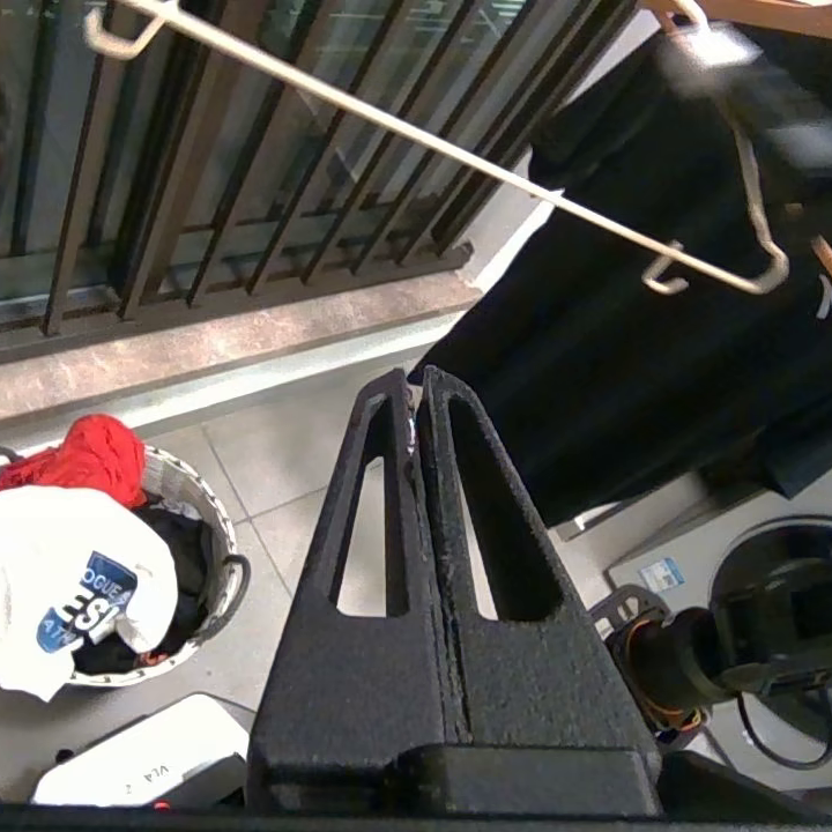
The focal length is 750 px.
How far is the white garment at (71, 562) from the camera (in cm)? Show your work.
Physical size ≈ 27.1 cm
Opposite edges: (27, 691), (96, 490)
Size in the image = √((96 − 27)² + (691 − 490)²) = 213 px
Distance = focal length × physical size ÷ size in the image = 750 × 27.1 ÷ 213 = 95.4 cm
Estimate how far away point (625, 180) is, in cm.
86.9
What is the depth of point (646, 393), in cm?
93.3
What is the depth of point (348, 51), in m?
1.016
